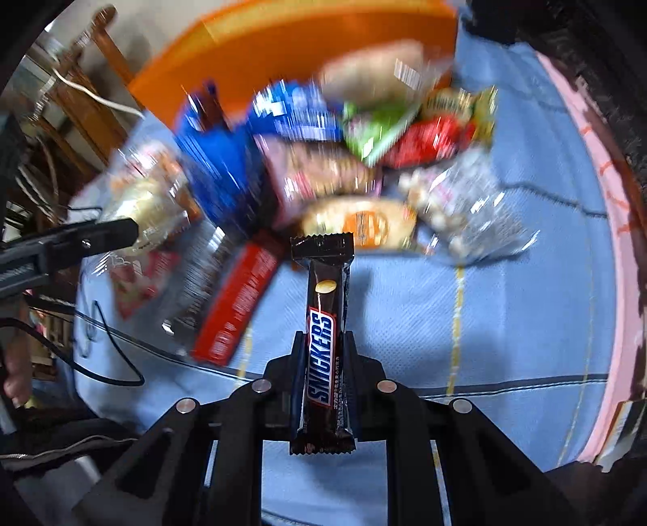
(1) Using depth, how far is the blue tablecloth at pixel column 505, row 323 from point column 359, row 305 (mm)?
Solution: 115 mm
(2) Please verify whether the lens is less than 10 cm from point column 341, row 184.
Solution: no
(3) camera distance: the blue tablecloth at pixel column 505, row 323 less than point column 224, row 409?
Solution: no
